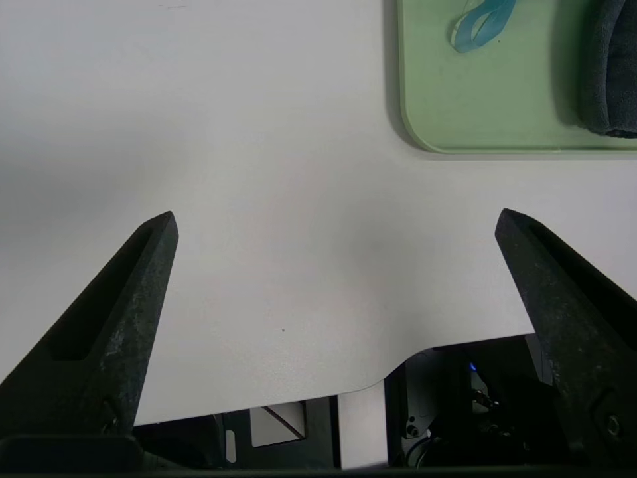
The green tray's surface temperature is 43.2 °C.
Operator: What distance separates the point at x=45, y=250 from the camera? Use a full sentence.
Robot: The depth of the point at x=45, y=250 is 248 mm.
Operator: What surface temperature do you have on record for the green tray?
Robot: 43.2 °C
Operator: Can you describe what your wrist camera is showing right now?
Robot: I'm looking down at a mostly empty white surface, with my two dark gripper fingers at the left and right of the view. In the top right corner there is a green tray holding a blue looped strip and a dark folded cloth. Past the lower edge of the surface, some dark equipment is visible below.
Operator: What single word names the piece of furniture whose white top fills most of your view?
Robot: Table
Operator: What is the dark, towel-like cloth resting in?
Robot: The green tray
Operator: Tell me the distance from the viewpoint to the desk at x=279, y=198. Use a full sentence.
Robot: The depth of the desk at x=279, y=198 is 286 mm.
